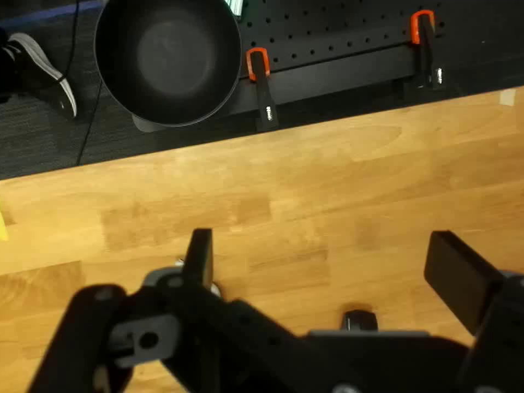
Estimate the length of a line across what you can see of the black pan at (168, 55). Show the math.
Physical span ≈ 21.2 cm
Opposite edges: (97, 63), (241, 63)
Apparent span = 241 - 97 = 144 px
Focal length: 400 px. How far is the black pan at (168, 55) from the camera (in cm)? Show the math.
Depth = focal length · physical span / apparent span = 400 · 21.2 / 144 = 58.9 cm
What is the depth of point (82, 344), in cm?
8.9
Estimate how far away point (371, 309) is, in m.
0.69
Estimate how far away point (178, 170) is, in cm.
63.9
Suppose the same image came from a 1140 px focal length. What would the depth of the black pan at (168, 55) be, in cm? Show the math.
Depth = focal length · physical span / apparent span = 1140 · 21.2 / 144 = 167.8 cm
